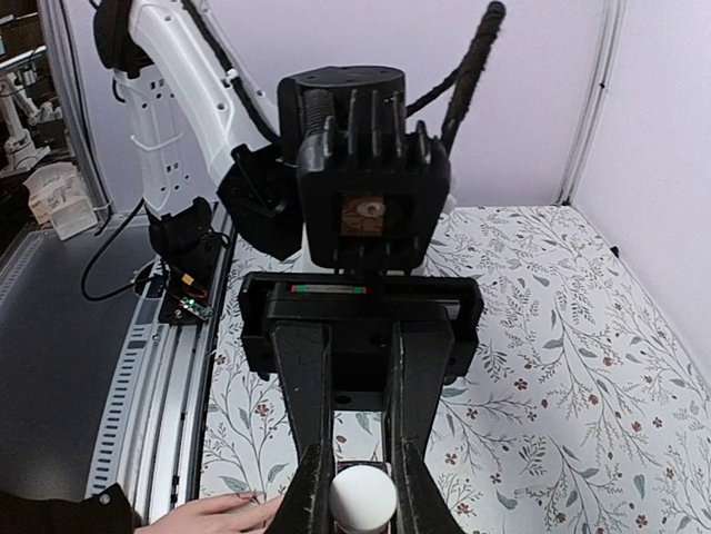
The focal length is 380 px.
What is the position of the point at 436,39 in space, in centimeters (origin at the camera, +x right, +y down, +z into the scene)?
(13.6, -38.5, 56.1)

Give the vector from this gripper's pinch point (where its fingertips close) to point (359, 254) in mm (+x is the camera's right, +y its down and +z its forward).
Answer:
(-1, -55, 14)

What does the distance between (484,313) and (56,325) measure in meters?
0.664

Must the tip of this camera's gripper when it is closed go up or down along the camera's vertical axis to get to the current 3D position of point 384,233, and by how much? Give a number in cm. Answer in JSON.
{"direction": "up", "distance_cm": 6.1}

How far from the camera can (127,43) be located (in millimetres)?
264

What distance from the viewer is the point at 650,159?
525 mm

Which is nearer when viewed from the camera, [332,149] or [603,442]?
[332,149]

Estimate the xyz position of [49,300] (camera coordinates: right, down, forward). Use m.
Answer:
(-0.532, 0.063, 0.504)

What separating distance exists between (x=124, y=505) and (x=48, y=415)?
0.608ft

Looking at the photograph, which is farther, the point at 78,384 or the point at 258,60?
the point at 258,60

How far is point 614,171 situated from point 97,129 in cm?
101.9

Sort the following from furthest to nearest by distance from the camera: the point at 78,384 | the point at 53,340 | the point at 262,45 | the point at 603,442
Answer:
the point at 262,45
the point at 53,340
the point at 78,384
the point at 603,442

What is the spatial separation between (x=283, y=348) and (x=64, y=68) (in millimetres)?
702

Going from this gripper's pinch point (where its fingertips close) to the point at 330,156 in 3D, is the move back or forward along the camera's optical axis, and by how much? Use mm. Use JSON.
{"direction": "back", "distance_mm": 17}

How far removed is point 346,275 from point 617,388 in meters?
0.465

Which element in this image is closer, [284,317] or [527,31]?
[284,317]

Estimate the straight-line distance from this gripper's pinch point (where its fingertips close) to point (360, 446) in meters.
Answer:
0.310

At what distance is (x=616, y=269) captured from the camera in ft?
1.935

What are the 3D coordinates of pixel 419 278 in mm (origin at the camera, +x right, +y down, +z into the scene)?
(25, 6, 152)

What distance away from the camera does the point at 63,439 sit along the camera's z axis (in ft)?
1.096

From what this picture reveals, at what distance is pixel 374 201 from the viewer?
89mm

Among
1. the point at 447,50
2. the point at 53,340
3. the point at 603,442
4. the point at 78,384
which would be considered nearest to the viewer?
the point at 603,442

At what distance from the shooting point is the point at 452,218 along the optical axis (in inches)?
27.26

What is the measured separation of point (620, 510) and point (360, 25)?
0.763 m

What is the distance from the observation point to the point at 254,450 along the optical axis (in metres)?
0.362

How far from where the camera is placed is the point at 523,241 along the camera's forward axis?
64.1 cm

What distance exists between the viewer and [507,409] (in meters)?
0.399
